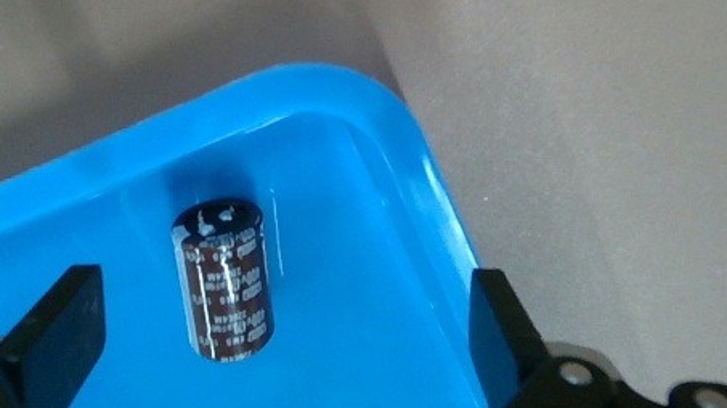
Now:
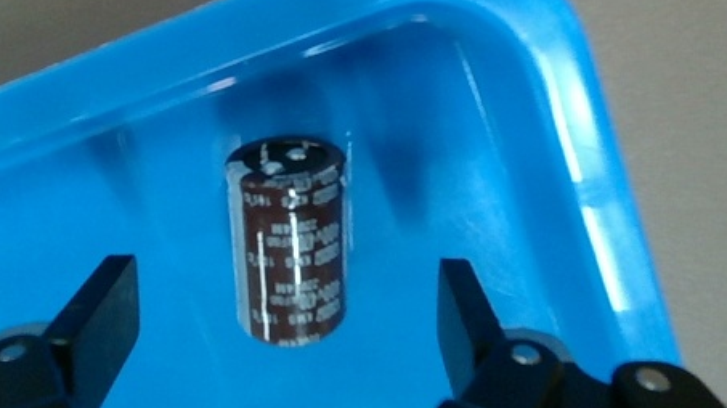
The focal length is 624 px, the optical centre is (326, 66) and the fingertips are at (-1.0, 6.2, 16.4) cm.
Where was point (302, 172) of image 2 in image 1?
[227, 233]
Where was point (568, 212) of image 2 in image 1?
[431, 252]
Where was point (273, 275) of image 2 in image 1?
[212, 310]
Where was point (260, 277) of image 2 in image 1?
[204, 312]
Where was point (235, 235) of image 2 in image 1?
[182, 282]
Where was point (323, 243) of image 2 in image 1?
[247, 284]
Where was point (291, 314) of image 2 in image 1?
[228, 337]
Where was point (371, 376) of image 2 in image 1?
[302, 378]
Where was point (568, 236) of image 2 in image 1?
[436, 267]
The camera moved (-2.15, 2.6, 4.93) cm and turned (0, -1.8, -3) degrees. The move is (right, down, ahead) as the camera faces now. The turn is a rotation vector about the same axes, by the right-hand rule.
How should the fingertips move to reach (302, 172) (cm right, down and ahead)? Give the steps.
Match in image 1: (227, 233)
Lens distortion: small
With the camera's turn undone = (227, 233) rotated by (0, 1.8, 3) degrees = (238, 227)
Shift in x = 238 - 302 = -64 px
Pixels from centre = 238 - 326 = -88 px
Depth = (focal length * move right - pixels from centre * move ahead) / shift = (624 * (-2.15) - (-88) * 4.93) / (-64) = (-1341.6 - (-433.84)) / (-64) = -907.76 / (-64) = 14.2 cm
Right of the camera = (x - centre x) * depth / focal length = (302 - 326) * 14.2 / 624 = -0.5 cm
Down from the camera = (y - centre y) * depth / focal length = (172 - 66) * 14.2 / 624 = 2.4 cm
Offset = (right, down, depth) - fingertips = (-0.5, 2.4, 14.2) - (-1.0, 6.2, 16.4) = (0.5, -3.8, -2.2) cm
Is that point where the fingertips would close? no
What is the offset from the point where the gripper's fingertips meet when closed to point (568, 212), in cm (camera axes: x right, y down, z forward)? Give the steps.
Match in image 1: (431, 252)
Lens distortion: small
With the camera's turn undone = (431, 252) rotated by (0, 1.8, 3) degrees = (441, 259)
Shift in x = 441 - 568 = -127 px
Pixels from centre = 441 - 326 = 115 px
Depth = (focal length * move right - pixels from centre * move ahead) / shift = (624 * (-2.15) - 115 * 4.93) / (-127) = (-1341.6 - 566.95) / (-127) = -1908.55 / (-127) = 15.0 cm
Right of the camera = (x - centre x) * depth / focal length = (568 - 326) * 15.0 / 624 = 5.8 cm
Down from the camera = (y - centre y) * depth / focal length = (212 - 66) * 15.0 / 624 = 3.5 cm
Offset = (right, down, depth) - fingertips = (5.8, 3.5, 15.0) - (-1.0, 6.2, 16.4) = (6.8, -2.7, -1.4) cm
Is that point where the fingertips would close? no
